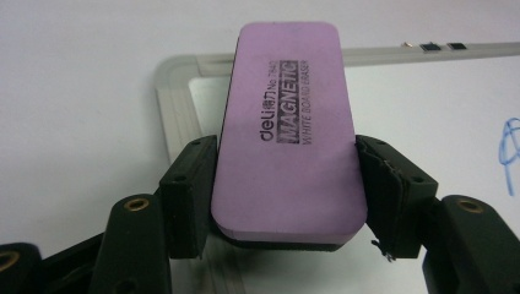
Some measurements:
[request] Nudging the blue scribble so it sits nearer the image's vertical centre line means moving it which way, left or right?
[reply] left
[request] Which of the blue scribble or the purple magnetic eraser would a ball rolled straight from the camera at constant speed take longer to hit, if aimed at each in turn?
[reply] the blue scribble
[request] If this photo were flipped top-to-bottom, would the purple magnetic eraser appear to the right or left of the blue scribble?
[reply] left
